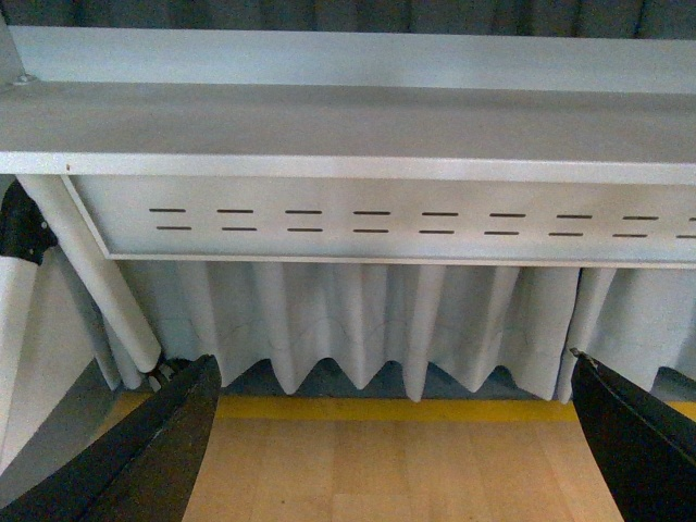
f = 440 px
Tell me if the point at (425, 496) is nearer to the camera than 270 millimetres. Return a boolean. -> false
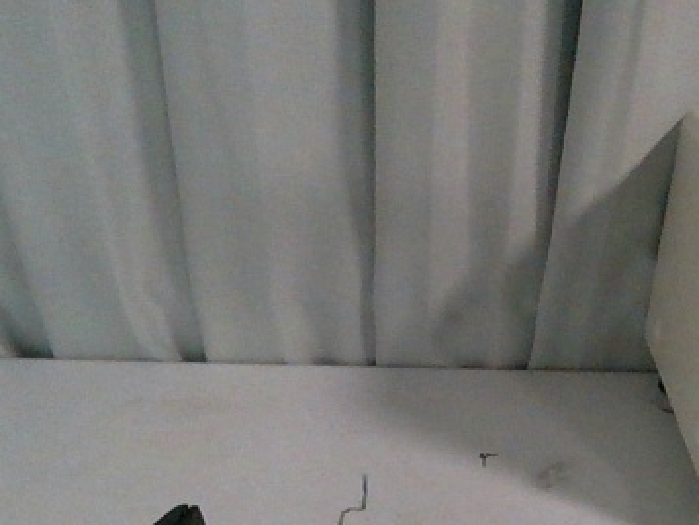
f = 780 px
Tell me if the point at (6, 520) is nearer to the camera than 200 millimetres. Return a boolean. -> false
